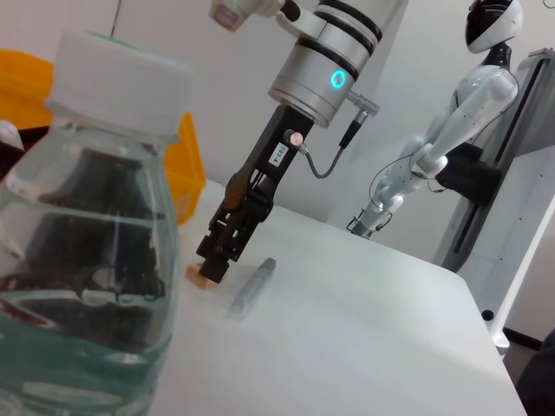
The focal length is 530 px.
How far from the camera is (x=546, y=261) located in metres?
2.797

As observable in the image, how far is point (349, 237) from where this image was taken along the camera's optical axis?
0.745 metres

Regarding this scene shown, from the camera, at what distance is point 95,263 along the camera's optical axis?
123 mm

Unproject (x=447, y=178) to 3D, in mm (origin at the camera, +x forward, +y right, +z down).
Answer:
(1939, 643, -114)

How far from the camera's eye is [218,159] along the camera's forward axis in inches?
32.36

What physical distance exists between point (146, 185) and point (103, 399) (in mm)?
53

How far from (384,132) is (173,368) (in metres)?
2.298

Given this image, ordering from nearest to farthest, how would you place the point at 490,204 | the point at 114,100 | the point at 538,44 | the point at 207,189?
the point at 114,100, the point at 207,189, the point at 490,204, the point at 538,44

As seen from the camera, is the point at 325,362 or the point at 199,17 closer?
the point at 325,362

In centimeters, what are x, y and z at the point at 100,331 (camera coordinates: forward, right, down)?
(12.5, -4.0, 2.9)

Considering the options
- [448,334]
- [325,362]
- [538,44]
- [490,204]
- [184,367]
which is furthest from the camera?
[538,44]

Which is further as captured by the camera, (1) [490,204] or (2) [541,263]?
(2) [541,263]

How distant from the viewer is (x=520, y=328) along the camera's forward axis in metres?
2.905

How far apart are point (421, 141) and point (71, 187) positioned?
2076 mm

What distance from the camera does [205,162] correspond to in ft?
2.710

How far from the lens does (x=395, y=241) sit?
7.918 ft

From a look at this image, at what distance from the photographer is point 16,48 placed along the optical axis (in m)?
0.591

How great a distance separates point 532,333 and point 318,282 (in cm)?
279.8

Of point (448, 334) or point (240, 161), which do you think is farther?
point (240, 161)

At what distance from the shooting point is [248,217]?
1.379 feet

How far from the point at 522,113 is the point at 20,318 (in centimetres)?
202.5

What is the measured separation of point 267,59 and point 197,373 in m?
0.557

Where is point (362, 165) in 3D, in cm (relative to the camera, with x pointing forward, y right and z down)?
(255.3, 43.6, -21.4)
